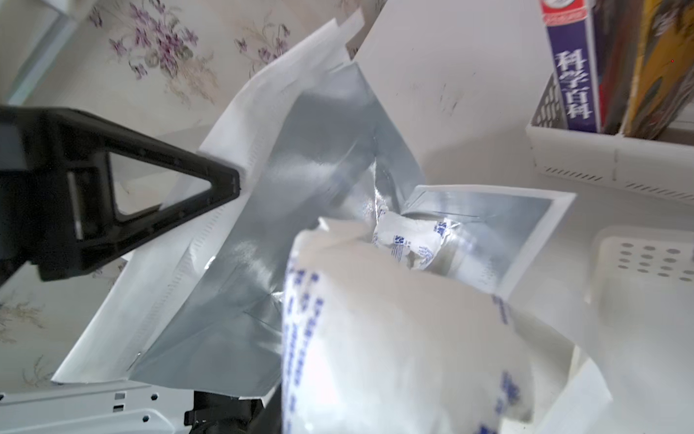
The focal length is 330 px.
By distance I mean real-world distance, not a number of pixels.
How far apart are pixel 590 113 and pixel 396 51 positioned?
0.434 meters

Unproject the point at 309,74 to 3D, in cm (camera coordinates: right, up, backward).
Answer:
(-2.0, 7.6, -18.7)

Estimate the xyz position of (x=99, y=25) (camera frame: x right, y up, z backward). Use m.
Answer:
(-0.350, 0.254, -0.484)

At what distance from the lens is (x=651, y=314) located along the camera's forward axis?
0.291 m

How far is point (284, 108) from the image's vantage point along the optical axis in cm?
19.1

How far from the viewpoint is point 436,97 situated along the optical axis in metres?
0.534

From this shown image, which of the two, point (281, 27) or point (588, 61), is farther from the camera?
point (281, 27)

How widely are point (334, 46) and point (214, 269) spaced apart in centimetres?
14.2

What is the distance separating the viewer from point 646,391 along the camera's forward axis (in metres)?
0.275

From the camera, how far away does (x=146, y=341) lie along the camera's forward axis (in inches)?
7.86

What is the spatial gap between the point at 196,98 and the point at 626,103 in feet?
2.033

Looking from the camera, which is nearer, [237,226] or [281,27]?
[237,226]

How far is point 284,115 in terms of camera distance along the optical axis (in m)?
0.193

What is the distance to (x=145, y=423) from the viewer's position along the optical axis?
1.121 ft

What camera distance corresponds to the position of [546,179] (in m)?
0.389

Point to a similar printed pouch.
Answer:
(412,239)

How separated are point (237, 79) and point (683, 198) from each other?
66.1 cm

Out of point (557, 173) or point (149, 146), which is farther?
point (557, 173)
